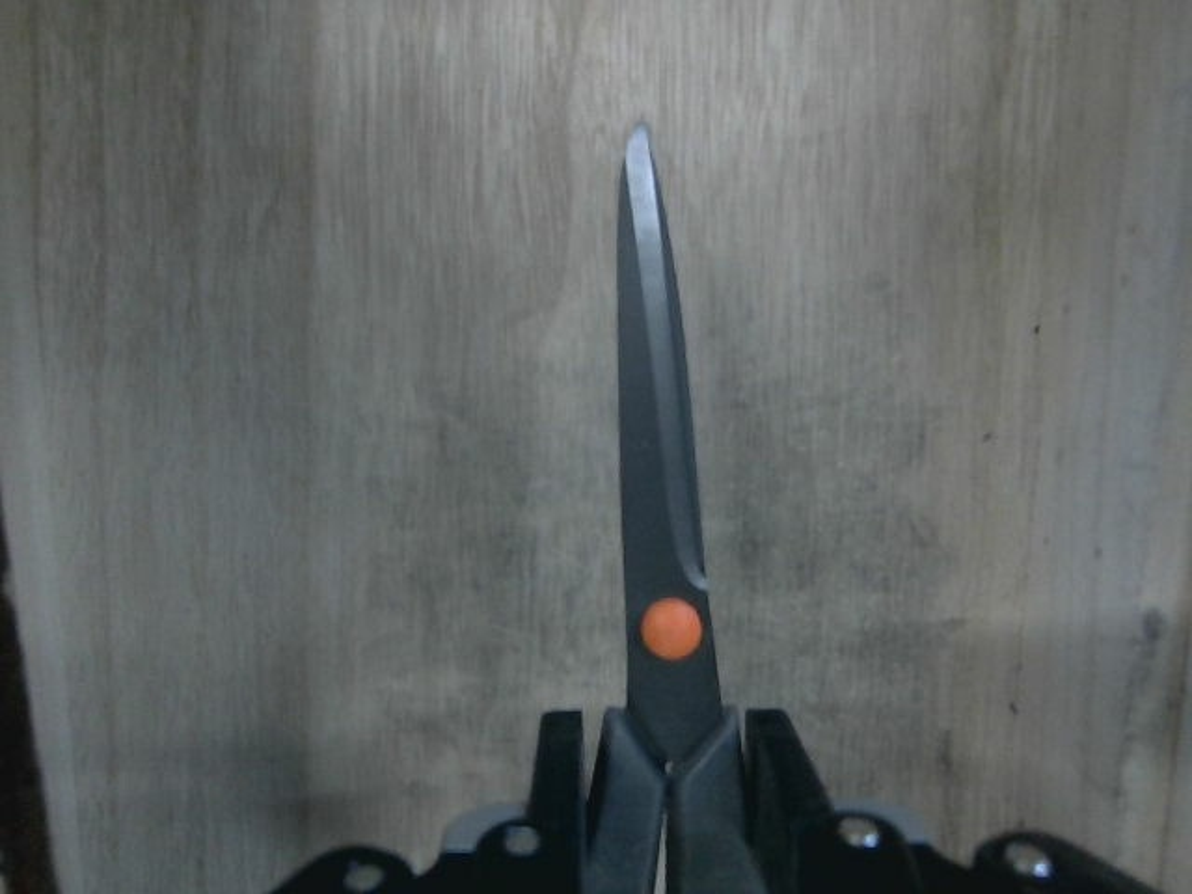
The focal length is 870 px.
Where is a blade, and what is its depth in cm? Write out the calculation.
Location: (673, 693)
Endpoints: (656, 177), (676, 758)
Apparent span = sqrt((676 - 656)^2 + (758 - 177)^2) = 581 px
Real span: about 10.6 cm
Distance = focal length * real span / apparent span = 870 * 10.6 / 581 = 15.9 cm
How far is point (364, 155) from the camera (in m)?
0.172
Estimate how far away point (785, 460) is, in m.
0.185
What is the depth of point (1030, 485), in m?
0.188
